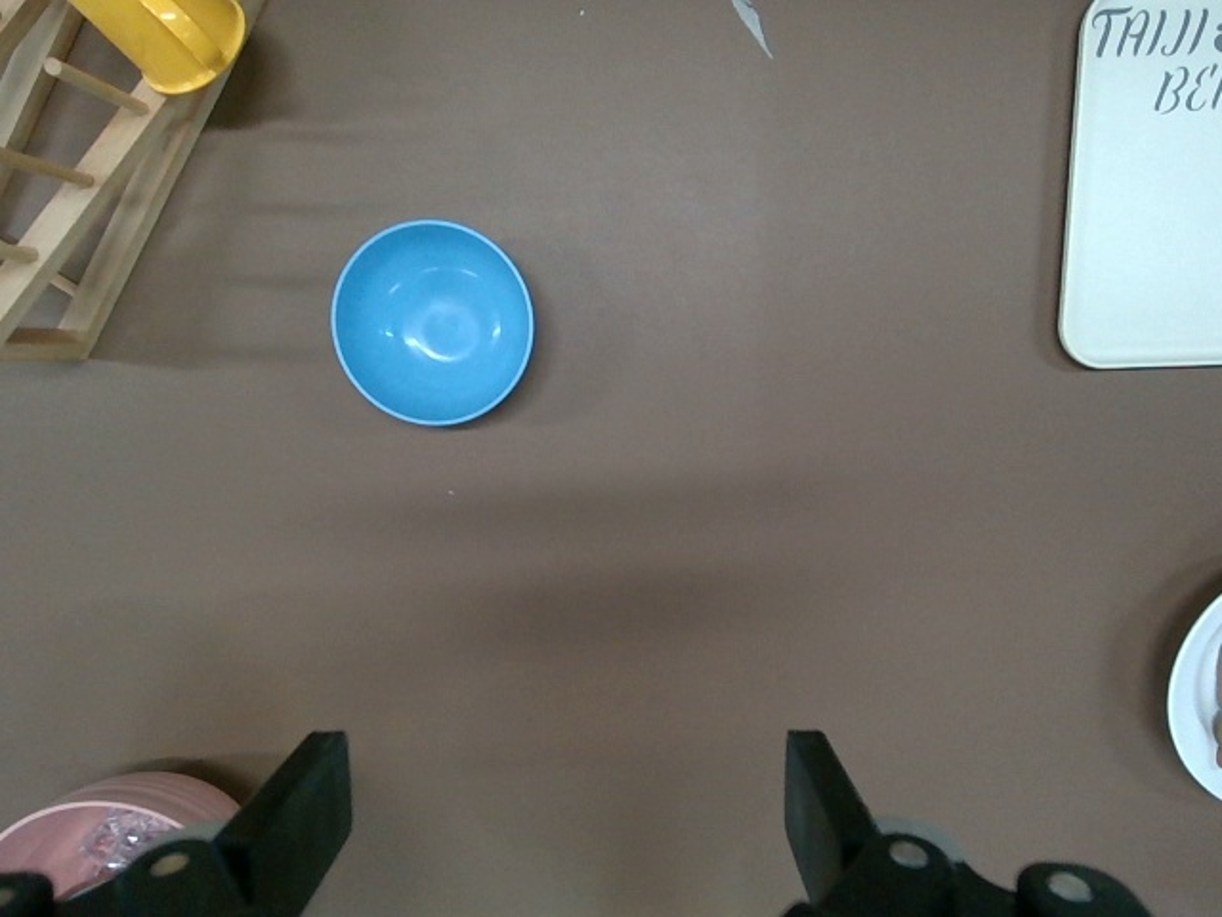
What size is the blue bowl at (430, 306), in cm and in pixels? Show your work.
Real size ≈ 13.9 cm
Edges: (433, 220), (433, 425)
Size in the image = 425 − 220 = 205 px
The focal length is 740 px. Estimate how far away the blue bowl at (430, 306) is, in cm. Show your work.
Distance = focal length × real size ÷ size in the image = 740 × 13.9 ÷ 205 = 50.2 cm
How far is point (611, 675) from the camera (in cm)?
59.2
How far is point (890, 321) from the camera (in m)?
0.547
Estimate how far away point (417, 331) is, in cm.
53.6
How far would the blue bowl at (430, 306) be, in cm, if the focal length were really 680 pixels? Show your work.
Distance = focal length × real size ÷ size in the image = 680 × 13.9 ÷ 205 = 46.1 cm
